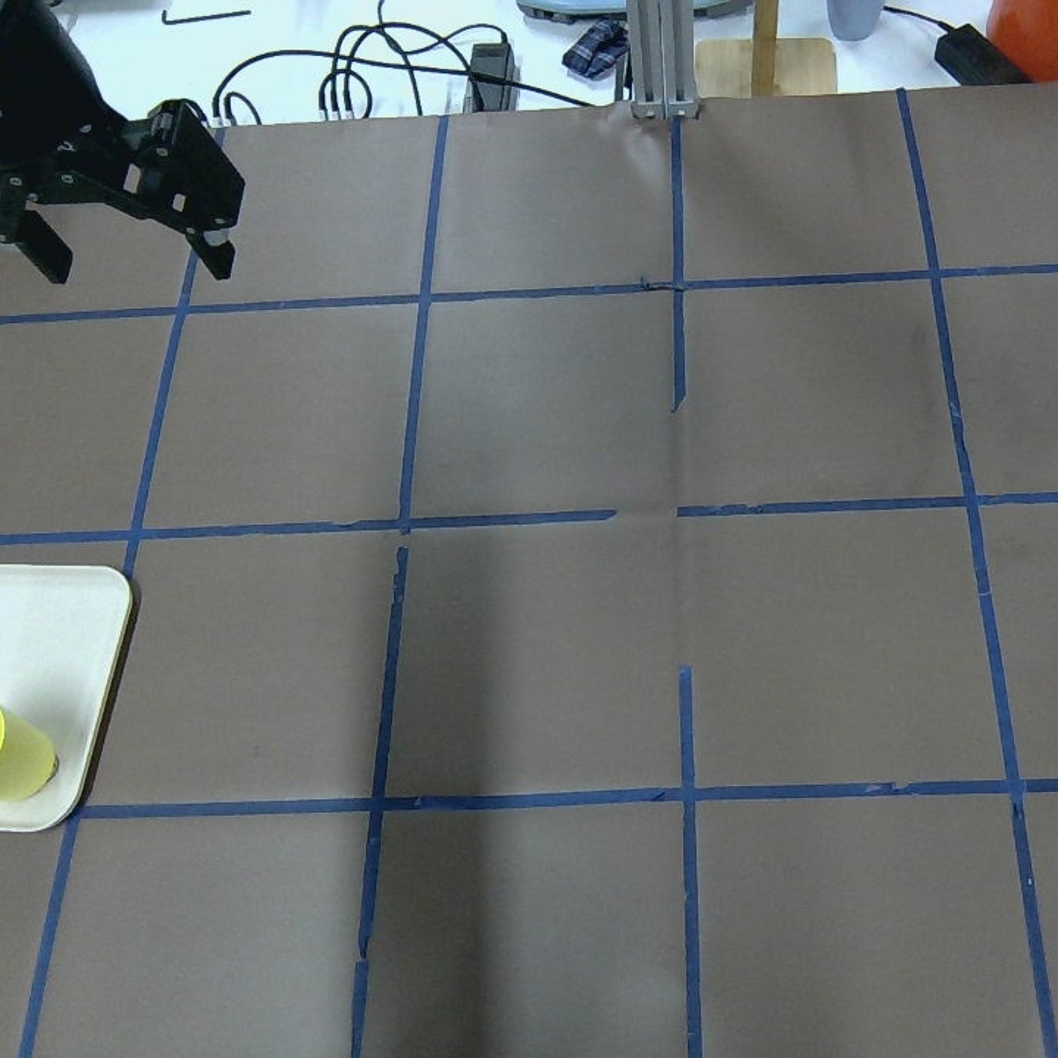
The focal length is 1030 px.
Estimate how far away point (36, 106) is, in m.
0.431
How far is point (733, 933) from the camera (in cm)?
74.3
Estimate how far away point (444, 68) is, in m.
1.216
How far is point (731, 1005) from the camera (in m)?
0.719
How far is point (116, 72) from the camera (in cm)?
126.0
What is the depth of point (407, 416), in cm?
94.2
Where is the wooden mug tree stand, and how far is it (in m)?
(769, 63), 1.150 m
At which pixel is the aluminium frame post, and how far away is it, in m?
(661, 33), 0.972 m
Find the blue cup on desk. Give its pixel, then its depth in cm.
(850, 19), 117.8 cm
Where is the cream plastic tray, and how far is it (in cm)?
(41, 641), 86.4 cm
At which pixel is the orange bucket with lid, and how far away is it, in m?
(1052, 41), 1.099 m
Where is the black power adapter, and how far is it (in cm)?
(492, 84), 117.7 cm
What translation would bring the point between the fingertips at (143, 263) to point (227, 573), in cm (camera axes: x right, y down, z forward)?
-8.9, 18.4, 31.9
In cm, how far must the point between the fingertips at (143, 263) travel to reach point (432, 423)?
38.6
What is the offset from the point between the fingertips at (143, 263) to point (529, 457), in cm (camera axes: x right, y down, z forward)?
16.7, 8.2, 35.1
